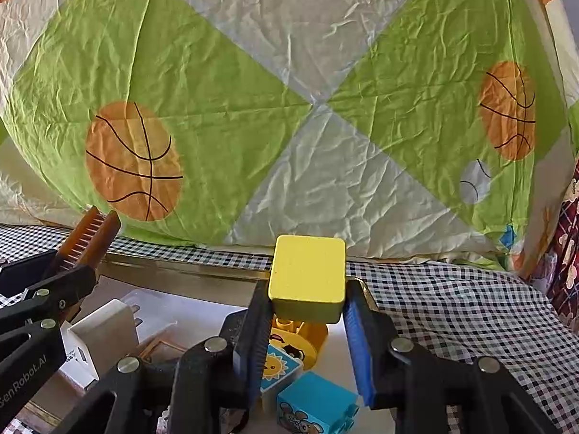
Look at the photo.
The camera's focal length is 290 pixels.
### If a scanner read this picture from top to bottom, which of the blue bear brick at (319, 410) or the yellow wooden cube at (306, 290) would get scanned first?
the yellow wooden cube

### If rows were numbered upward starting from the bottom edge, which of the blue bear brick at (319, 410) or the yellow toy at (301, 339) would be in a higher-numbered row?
the yellow toy

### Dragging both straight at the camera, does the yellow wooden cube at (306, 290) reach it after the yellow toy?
no

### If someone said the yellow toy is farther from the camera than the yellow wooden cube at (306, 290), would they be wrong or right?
right

